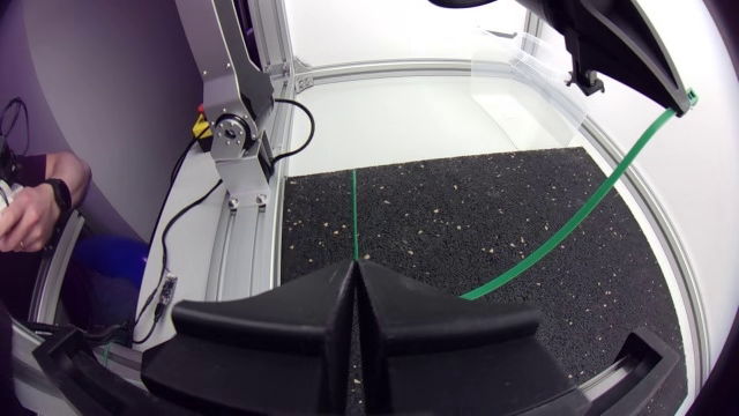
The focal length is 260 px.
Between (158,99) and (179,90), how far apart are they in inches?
9.82

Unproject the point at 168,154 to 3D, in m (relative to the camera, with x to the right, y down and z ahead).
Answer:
(-1.280, -0.273, 1.411)

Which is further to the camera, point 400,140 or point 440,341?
point 400,140

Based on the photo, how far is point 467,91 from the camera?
0.570 m

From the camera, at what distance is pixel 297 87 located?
22.90 inches

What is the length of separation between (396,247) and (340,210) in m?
0.086

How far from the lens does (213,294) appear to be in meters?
0.231

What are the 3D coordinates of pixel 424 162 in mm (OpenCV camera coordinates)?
(97, -48, 379)

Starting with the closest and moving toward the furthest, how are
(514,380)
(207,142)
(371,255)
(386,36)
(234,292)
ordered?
1. (514,380)
2. (234,292)
3. (371,255)
4. (207,142)
5. (386,36)

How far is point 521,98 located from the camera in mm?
377

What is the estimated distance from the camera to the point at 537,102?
1.109 feet

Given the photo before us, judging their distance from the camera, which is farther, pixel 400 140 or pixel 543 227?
pixel 400 140

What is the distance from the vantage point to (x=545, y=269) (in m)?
0.248

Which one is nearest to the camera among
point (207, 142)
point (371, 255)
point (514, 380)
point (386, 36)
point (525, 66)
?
point (514, 380)

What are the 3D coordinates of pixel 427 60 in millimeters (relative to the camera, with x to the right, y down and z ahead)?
(184, -357, 616)

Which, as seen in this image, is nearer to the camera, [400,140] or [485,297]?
[485,297]

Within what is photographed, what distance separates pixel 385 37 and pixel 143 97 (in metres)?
1.497

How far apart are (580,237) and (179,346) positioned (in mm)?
419

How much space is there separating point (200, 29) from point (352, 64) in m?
0.492

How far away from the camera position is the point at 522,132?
1.347ft

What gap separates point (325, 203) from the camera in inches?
13.24

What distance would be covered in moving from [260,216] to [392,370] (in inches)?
11.48

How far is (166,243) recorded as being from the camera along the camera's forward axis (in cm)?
31.6
